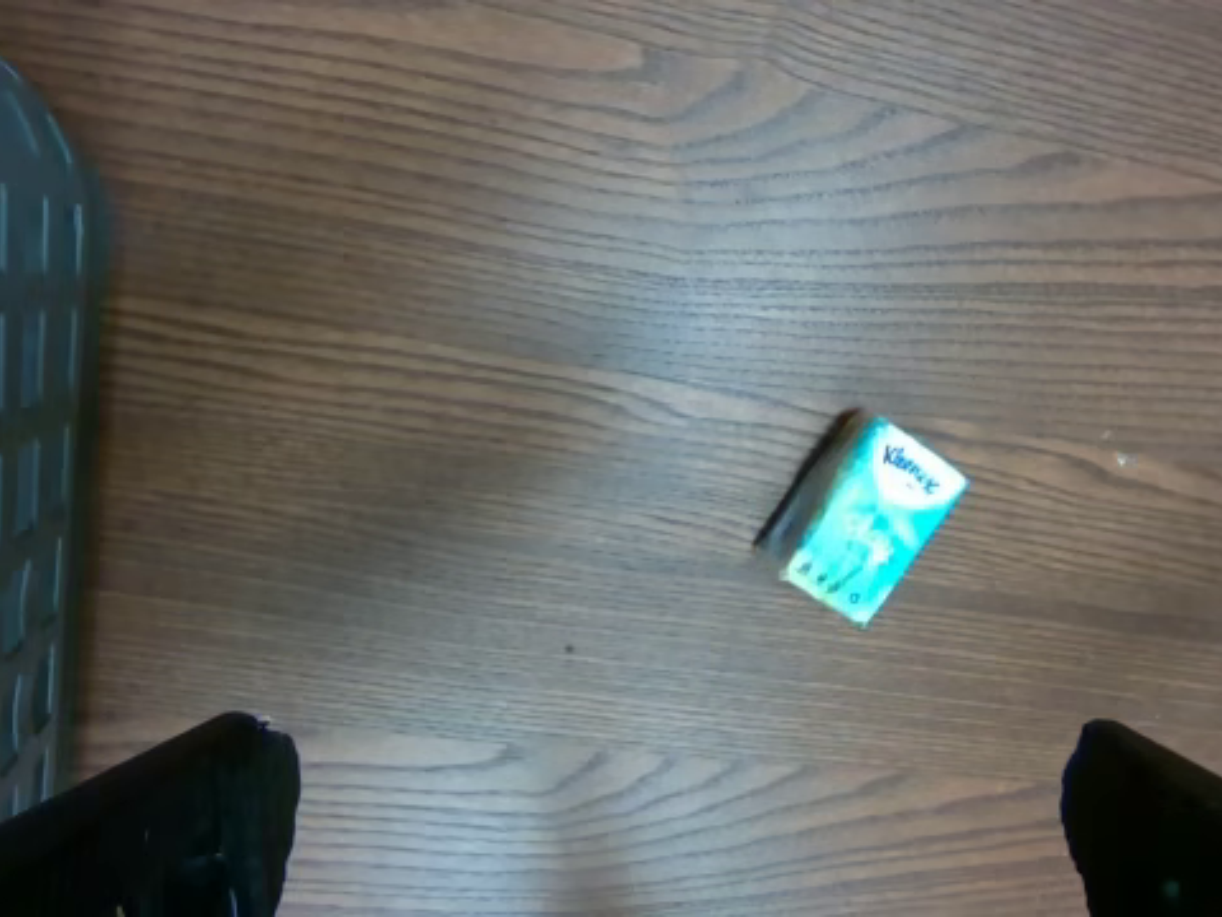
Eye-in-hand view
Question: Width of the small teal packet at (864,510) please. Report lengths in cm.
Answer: 7.2 cm

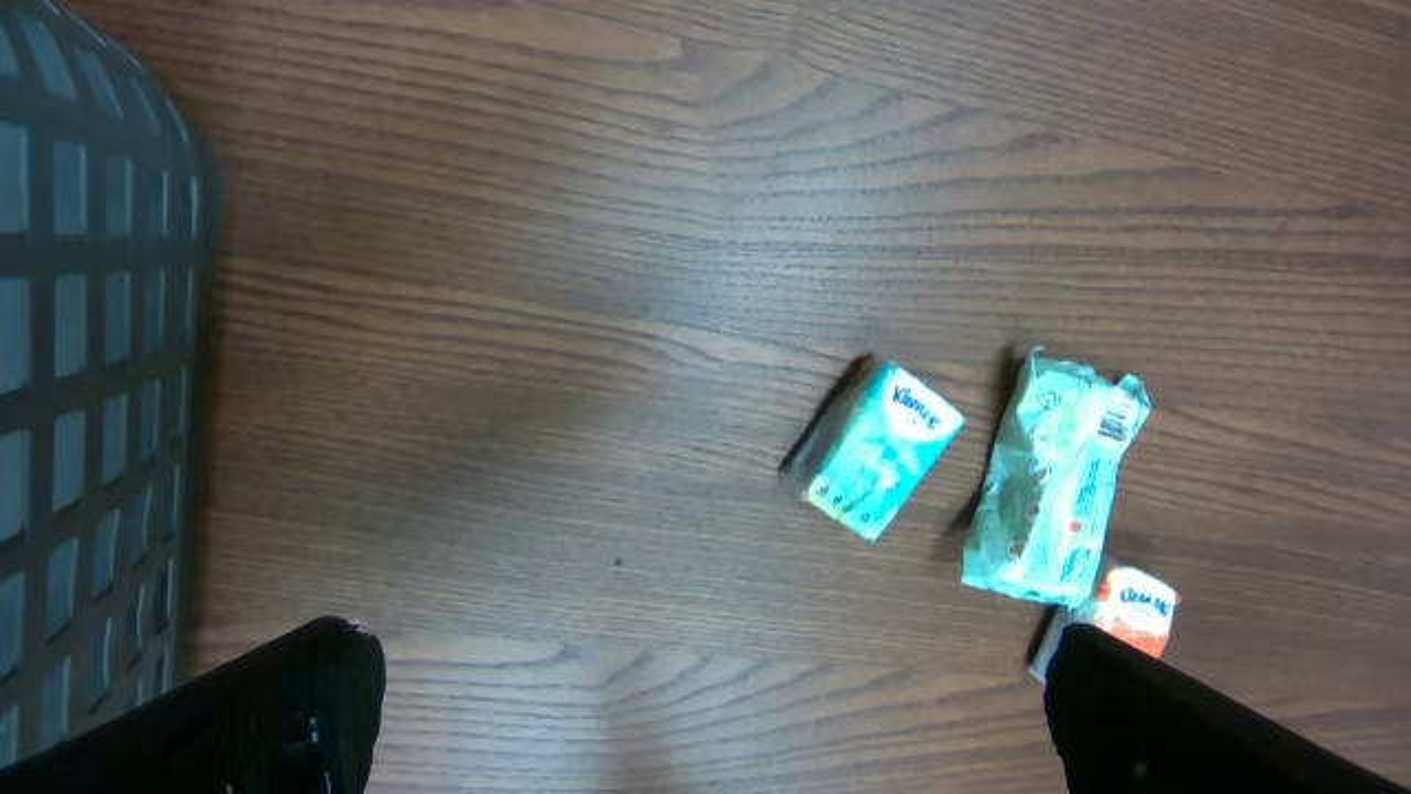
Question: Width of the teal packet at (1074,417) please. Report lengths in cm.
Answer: 6.1 cm

